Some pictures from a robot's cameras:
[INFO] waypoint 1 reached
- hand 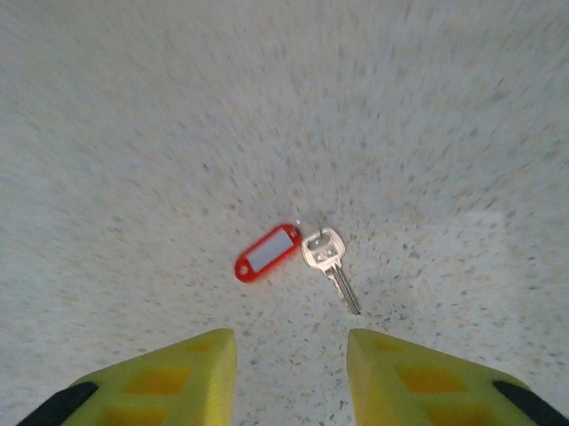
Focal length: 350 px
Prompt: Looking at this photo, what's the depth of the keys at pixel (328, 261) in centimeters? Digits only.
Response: 20.9

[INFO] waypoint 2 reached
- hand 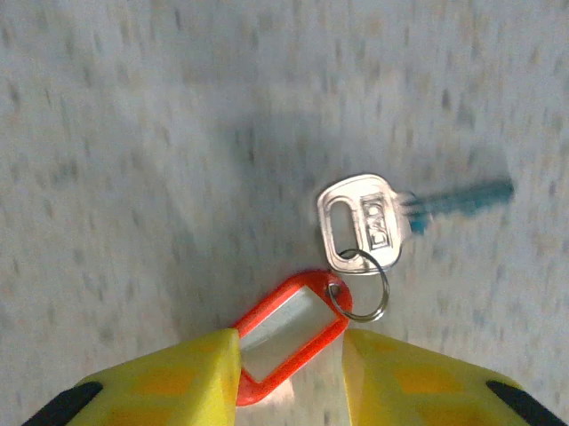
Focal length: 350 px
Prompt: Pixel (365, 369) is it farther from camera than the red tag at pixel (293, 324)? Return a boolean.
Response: false

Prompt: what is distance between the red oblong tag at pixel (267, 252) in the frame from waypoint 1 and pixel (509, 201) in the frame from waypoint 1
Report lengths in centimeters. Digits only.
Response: 14.2

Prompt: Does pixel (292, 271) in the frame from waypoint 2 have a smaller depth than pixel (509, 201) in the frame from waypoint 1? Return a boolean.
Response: true

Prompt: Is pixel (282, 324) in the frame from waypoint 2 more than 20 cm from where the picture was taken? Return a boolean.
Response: false

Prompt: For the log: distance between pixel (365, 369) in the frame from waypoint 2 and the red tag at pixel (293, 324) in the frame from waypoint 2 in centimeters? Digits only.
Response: 3.1

